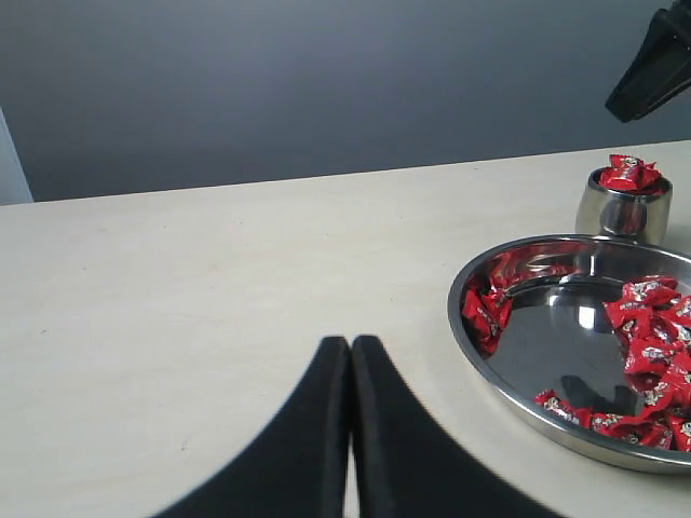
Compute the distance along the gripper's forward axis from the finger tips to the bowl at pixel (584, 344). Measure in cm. 26
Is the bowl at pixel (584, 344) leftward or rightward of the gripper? right
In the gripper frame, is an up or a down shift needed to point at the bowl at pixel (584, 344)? down
